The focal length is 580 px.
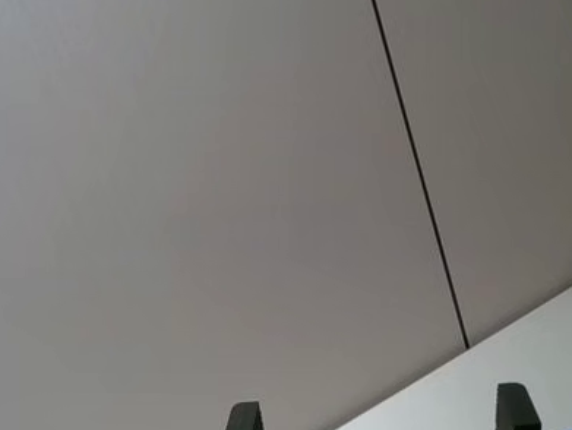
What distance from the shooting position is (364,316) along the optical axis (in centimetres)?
54.2

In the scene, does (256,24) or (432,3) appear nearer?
(256,24)

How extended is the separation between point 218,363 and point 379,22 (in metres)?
0.328

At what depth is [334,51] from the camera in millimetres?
495

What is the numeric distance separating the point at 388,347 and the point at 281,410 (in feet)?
0.388

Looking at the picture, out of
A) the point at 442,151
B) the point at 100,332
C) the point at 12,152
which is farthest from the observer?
the point at 442,151

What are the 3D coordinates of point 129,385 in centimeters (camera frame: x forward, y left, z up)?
(47.3, 12.2, -13.5)

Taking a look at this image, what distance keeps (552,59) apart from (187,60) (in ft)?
1.231

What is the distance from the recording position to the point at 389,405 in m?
0.542

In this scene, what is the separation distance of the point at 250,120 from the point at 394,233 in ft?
0.565

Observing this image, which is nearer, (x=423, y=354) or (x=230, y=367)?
(x=230, y=367)

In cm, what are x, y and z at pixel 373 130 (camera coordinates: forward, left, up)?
(51.8, -8.0, 7.6)

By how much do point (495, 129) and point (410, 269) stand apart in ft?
0.550

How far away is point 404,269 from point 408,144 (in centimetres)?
12.1

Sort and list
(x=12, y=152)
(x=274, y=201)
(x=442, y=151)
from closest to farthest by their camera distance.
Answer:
(x=12, y=152)
(x=274, y=201)
(x=442, y=151)

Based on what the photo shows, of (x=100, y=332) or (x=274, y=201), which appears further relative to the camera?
(x=274, y=201)

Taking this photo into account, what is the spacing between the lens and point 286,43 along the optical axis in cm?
48.0

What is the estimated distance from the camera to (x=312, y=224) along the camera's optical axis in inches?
20.06

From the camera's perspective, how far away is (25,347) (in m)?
0.441

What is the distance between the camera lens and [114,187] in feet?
1.478

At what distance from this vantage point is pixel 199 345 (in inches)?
19.24

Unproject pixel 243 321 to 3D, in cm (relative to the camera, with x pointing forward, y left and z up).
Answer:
(49.9, 3.5, -9.0)

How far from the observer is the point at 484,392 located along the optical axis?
1.678 ft
